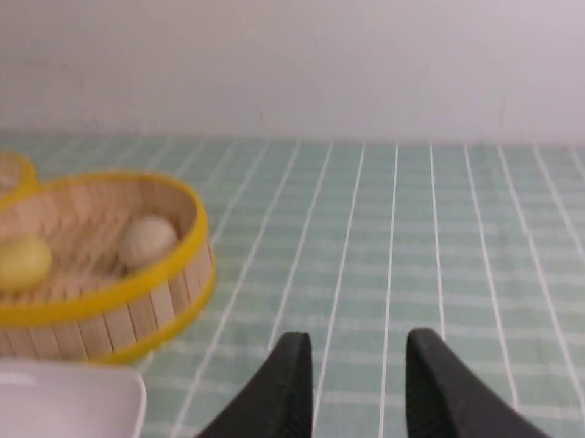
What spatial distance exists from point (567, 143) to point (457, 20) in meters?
0.232

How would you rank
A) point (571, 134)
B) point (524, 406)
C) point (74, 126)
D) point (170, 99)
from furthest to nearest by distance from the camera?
point (74, 126) → point (170, 99) → point (571, 134) → point (524, 406)

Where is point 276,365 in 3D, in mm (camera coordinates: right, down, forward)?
(-3, 26, 99)

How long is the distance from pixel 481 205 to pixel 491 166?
10.8cm

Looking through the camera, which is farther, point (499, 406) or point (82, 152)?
point (82, 152)

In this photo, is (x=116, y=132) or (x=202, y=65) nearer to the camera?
(x=202, y=65)

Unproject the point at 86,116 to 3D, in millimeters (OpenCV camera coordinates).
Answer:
(-311, -156, 872)

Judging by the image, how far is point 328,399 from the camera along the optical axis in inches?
16.09

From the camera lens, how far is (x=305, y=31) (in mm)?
733

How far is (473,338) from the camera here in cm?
44.8

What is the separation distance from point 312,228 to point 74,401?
0.296 metres

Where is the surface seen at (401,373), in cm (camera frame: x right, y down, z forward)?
(8.5, 12.1, 42.4)

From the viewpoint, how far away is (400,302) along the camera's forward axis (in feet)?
1.623

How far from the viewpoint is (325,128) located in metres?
0.804

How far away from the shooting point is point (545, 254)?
0.540 m

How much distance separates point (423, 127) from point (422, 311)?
0.366 metres

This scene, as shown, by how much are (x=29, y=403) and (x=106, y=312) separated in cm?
8.3

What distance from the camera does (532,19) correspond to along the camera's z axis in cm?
66.5

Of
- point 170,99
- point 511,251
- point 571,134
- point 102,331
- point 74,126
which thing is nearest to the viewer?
point 102,331

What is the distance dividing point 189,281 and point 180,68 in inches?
16.40

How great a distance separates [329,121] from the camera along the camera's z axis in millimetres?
796

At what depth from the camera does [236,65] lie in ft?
2.554

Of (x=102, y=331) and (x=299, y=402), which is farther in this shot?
(x=102, y=331)
